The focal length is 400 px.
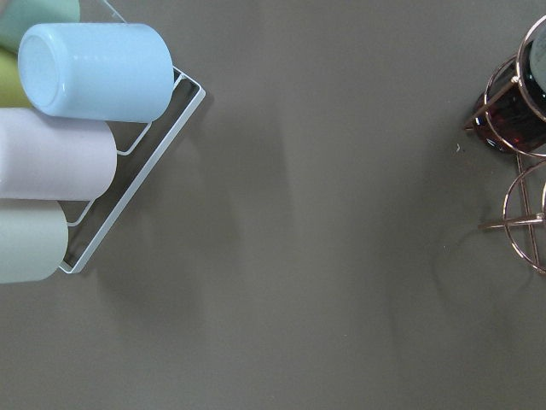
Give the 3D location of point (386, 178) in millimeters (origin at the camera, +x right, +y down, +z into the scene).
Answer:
(104, -26, 369)

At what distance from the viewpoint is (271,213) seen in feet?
1.254

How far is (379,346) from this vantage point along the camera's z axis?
0.355 meters

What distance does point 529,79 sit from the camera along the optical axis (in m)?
0.252

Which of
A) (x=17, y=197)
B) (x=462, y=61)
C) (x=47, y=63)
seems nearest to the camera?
(x=47, y=63)

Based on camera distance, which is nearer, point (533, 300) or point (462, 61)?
point (533, 300)

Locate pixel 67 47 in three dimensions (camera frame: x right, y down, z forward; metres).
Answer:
(-0.130, -0.101, 0.250)

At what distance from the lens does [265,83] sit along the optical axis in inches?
15.58

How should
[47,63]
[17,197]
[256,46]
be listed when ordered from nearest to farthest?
[47,63], [17,197], [256,46]

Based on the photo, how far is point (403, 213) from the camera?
36.3cm

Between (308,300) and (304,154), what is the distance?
5.44 inches

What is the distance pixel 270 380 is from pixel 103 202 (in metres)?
0.242

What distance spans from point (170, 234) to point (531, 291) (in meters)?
0.334

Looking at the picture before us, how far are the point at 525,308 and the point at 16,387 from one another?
496 millimetres

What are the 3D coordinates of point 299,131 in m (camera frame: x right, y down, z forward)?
(0.026, -0.074, 0.386)

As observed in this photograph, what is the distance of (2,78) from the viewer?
0.313 meters

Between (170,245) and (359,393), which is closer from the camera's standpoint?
(359,393)

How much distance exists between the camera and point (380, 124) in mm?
374

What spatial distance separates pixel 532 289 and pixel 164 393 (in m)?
0.348

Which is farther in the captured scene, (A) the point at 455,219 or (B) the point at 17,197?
(A) the point at 455,219

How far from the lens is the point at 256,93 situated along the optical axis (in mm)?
396

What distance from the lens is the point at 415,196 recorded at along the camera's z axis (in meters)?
0.363

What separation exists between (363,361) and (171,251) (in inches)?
8.22
